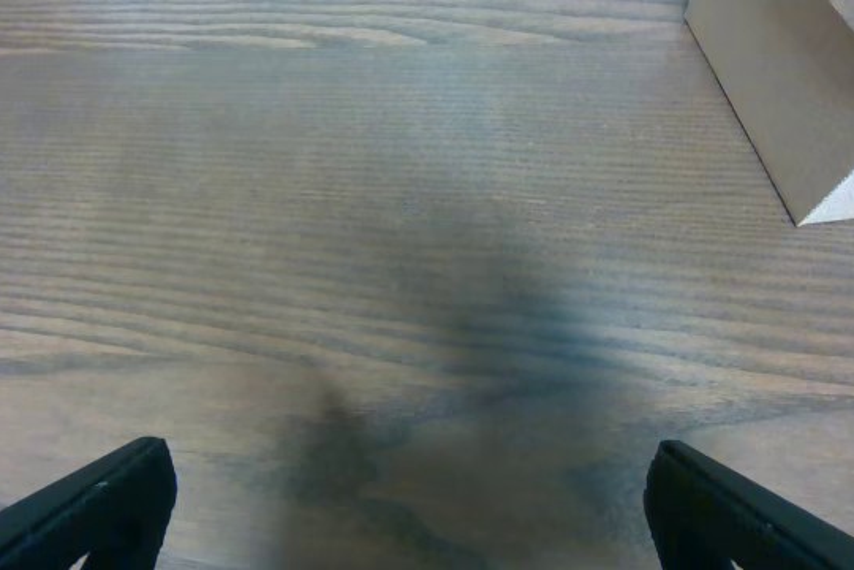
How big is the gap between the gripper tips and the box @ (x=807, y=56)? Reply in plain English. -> My estimate: 20.5 centimetres.
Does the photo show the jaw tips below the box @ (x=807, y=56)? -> Yes.
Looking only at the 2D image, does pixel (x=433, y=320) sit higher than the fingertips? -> Yes.
